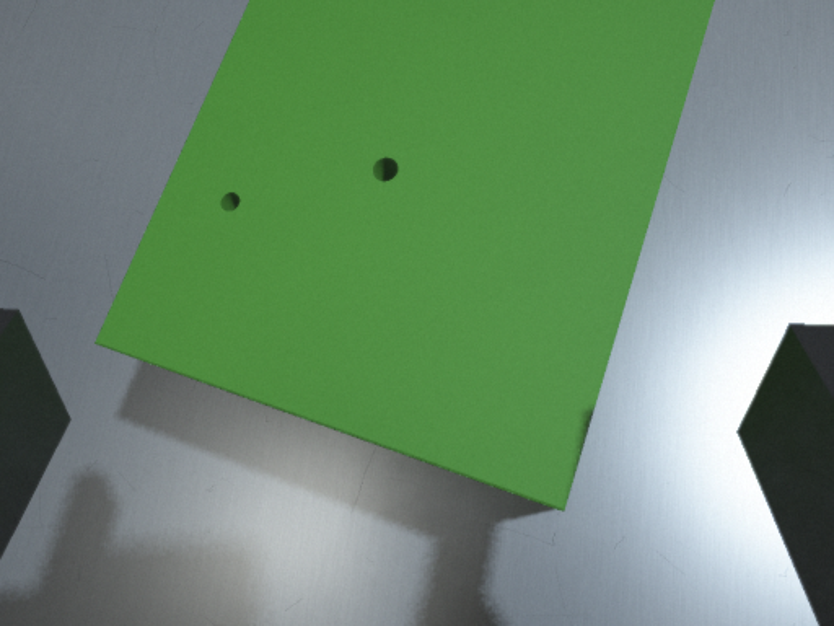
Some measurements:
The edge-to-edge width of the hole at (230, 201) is 0.5 cm.
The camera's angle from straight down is 18 degrees.
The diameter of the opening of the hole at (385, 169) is 0.6 cm.
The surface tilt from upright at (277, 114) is 90 degrees.
